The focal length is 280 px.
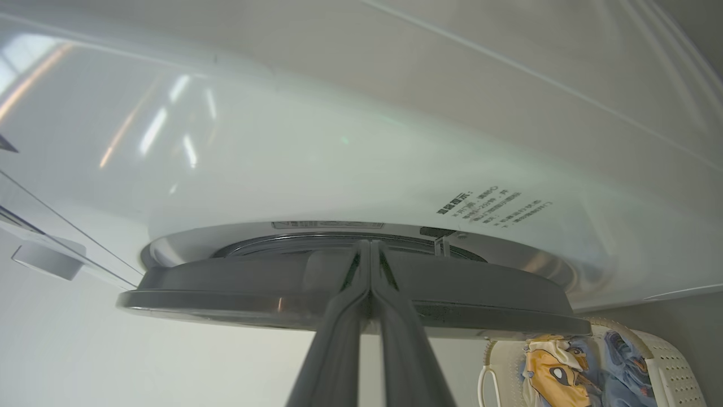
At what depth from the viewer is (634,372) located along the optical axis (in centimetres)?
35.7

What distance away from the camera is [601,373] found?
17.49 inches

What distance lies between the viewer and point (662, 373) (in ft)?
1.049

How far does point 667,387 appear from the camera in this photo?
0.307 metres

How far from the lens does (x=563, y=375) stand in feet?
1.505

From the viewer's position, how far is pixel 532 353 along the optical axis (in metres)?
0.505

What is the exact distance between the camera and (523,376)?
0.535 m
